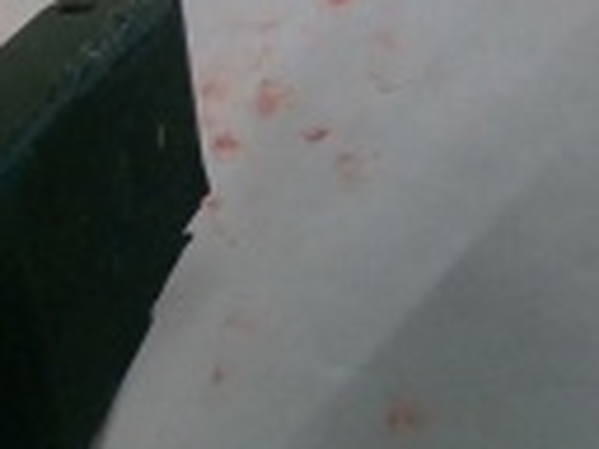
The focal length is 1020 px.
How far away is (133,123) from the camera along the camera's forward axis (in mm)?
97

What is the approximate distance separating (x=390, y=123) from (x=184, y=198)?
1.41 inches

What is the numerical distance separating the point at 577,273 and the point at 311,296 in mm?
34

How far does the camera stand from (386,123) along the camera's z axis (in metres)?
0.134

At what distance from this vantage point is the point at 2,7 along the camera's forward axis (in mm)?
165

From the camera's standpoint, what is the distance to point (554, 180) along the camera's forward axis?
0.403ft

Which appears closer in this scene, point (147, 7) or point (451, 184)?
point (147, 7)

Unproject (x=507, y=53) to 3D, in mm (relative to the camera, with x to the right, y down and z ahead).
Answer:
(27, -22, 130)

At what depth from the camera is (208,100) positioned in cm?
14.6

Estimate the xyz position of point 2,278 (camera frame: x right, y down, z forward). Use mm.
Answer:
(-21, 4, 79)

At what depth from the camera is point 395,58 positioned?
136 mm

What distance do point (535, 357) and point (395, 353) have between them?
0.057 ft

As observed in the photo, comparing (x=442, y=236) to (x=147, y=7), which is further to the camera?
(x=442, y=236)

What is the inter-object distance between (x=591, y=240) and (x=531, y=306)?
0.011 m

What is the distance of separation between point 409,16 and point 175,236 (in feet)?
0.163

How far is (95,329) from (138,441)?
4.8 centimetres

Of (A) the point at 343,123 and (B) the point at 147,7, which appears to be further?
(A) the point at 343,123

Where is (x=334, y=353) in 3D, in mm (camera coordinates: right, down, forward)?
(5, 16, 128)

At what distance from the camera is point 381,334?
127mm

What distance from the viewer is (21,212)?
0.079 metres

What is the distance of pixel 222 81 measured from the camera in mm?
146
